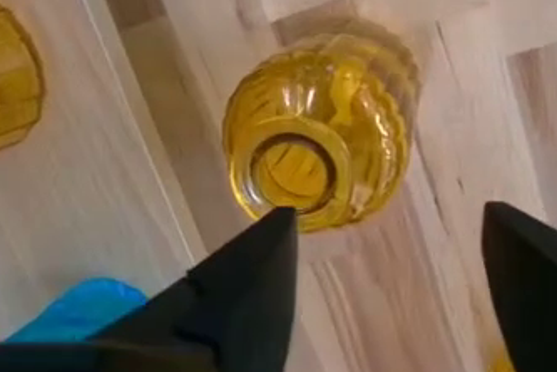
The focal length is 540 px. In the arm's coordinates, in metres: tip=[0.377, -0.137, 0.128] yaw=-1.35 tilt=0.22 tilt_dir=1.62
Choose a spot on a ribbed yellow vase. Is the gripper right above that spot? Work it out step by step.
Ribbed yellow vase: pixel (308, 151)
Going straight down, the gripper lands at: (431, 81)
Offset right in the picture ≈ -0.028 m
Offset up in the picture ≈ 0.000 m
Picture right, in the arm's axes = (cos(yaw), sin(yaw)) = (cos(-1.35), sin(-1.35)) = (0.219, -0.976)
Picture up, in the arm's axes = (-sin(yaw), cos(yaw)) = (0.976, 0.219)
Move = offset right × picture right + offset up × picture up = -0.028 × (0.219, -0.976) + 0.000 × (0.976, 0.219) = (-0.006, 0.027) m
Goal = tip + move = (0.377, -0.137) + (-0.006, 0.027) = (0.371, -0.110) m
Distance to move = √((-0.006)² + 0.027²) = 0.028 m
Lined up (within 0.02 m)? 0.028 ≥ 0.02, so no
